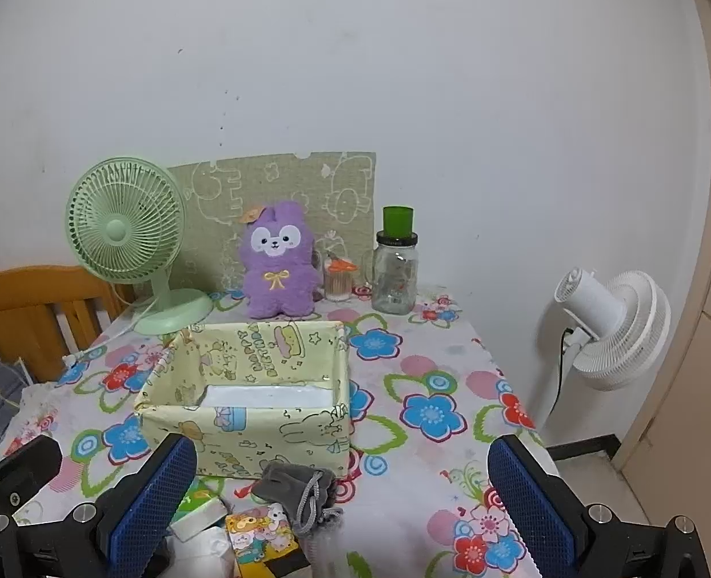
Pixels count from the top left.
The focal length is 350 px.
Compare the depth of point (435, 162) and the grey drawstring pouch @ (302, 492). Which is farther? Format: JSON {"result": "point (435, 162)"}
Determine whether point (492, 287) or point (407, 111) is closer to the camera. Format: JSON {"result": "point (407, 111)"}
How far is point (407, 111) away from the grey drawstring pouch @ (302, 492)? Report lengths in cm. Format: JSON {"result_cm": 65.9}
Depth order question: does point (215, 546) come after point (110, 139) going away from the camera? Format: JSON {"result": false}
